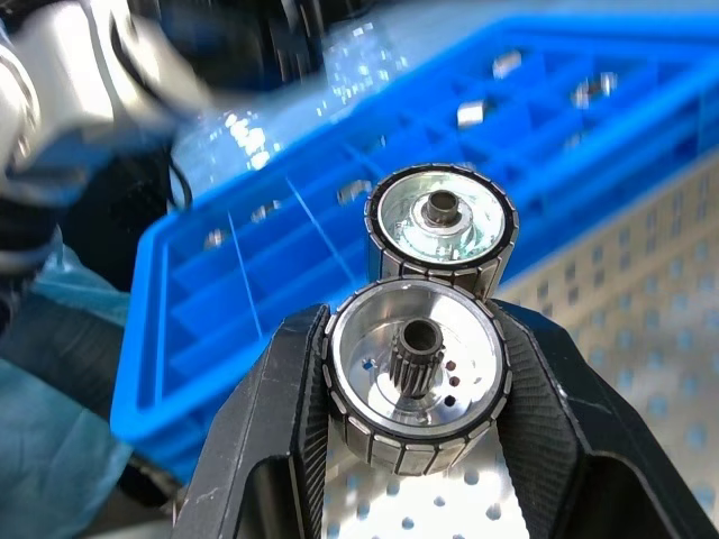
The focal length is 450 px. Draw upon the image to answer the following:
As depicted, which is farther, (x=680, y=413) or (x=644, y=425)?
(x=680, y=413)

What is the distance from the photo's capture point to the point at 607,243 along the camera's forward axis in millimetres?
189

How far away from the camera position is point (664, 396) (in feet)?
0.532

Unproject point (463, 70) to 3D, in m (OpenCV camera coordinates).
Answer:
(0.095, -0.178, 0.381)

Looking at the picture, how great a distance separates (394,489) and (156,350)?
155mm

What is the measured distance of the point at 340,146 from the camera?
0.376 meters

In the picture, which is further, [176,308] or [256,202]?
[256,202]

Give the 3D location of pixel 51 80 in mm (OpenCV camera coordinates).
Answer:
(-129, -83, 186)

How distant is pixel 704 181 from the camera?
19.3 cm

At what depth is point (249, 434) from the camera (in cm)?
6.3

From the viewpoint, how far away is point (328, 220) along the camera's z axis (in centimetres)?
28.9

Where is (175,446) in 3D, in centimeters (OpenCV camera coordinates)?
(-7.6, 7.3, 18.9)

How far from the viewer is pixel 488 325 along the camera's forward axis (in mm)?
83

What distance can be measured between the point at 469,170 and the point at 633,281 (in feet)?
0.448

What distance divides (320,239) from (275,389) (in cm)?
22.6

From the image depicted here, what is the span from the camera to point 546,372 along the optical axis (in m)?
0.070

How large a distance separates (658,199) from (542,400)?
16.3 cm

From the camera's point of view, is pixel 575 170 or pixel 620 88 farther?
pixel 620 88

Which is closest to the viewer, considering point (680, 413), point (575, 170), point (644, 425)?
point (644, 425)

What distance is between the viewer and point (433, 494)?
0.171 m

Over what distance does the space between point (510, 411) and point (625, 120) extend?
178 millimetres

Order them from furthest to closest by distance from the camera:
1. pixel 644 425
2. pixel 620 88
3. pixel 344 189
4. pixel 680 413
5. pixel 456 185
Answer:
pixel 344 189, pixel 620 88, pixel 680 413, pixel 456 185, pixel 644 425
